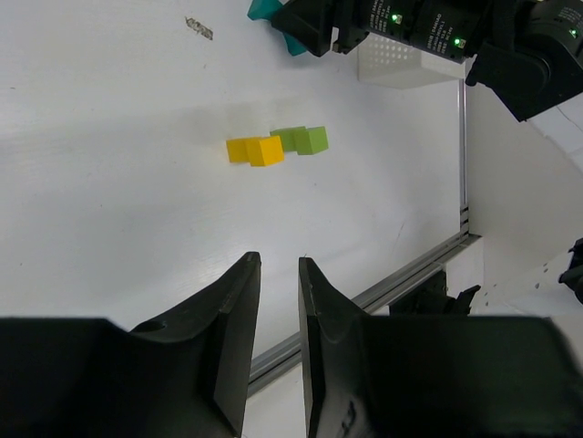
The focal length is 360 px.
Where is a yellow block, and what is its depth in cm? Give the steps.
Pixel: (264, 151)
Endpoints: (247, 153), (282, 148)
Size in pixels = sqrt((282 - 247)^2 + (153 - 148)^2) = 35 px
Real size ≈ 3.5 cm
Distance = focal length * real size / size in pixels = 360 * 3.5 / 35 = 36.0 cm
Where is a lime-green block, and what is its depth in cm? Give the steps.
Pixel: (311, 140)
Endpoints: (295, 144), (326, 138)
Size in pixels = sqrt((326 - 295)^2 + (144 - 138)^2) = 32 px
Real size ≈ 3.3 cm
Distance = focal length * real size / size in pixels = 360 * 3.3 / 32 = 37.1 cm
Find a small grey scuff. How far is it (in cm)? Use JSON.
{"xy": [197, 26], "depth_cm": 35.7}
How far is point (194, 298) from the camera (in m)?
0.096
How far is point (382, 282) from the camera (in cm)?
62.0
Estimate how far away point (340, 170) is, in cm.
51.7
